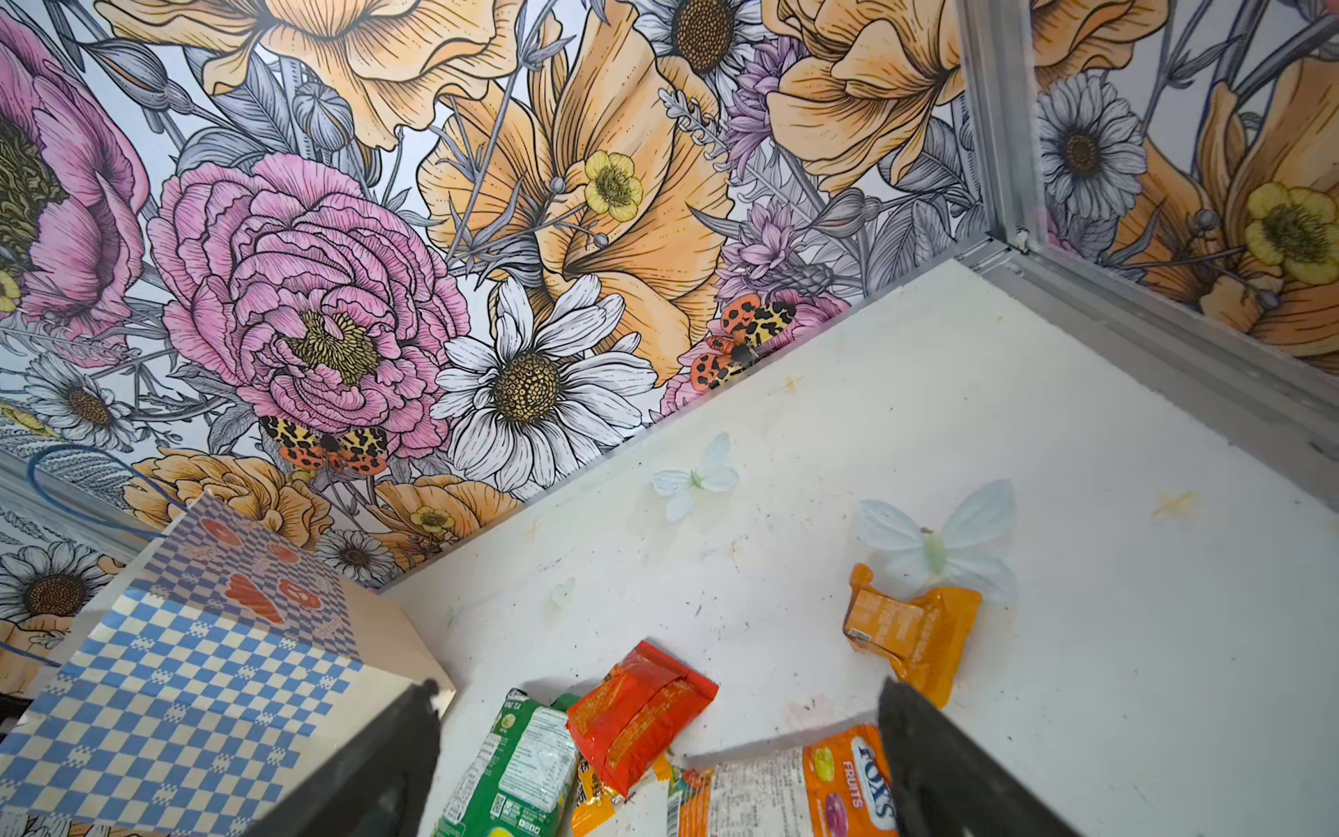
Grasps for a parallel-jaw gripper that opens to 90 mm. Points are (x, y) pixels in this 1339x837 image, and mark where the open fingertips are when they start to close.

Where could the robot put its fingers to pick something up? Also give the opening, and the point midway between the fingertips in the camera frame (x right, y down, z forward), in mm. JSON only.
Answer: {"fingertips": [[838, 625], [981, 681]], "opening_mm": 85, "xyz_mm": [156, 122, 297]}

